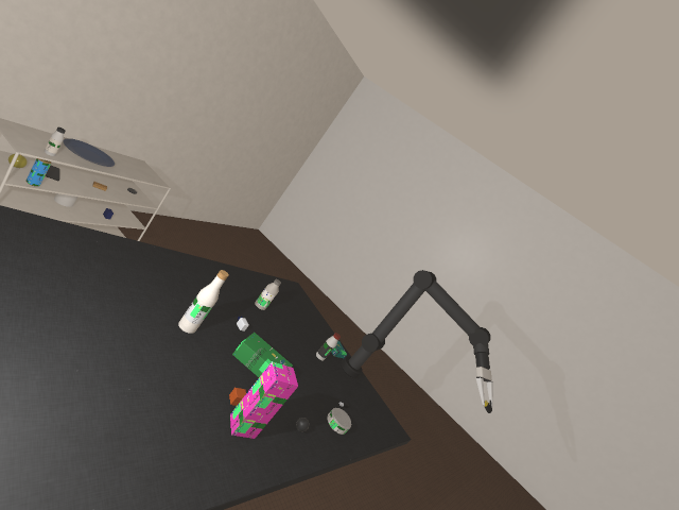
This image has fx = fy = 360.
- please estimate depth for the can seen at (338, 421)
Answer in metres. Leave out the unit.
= 1.21
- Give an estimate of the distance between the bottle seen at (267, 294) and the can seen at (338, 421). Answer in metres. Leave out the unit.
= 0.60
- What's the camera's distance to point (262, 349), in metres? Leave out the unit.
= 1.22
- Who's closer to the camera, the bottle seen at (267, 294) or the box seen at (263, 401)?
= box
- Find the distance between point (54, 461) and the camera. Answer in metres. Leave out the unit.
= 0.65
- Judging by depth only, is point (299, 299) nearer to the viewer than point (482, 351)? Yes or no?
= No
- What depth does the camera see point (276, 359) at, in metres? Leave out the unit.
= 1.22
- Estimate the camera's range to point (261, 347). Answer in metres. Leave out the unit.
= 1.22
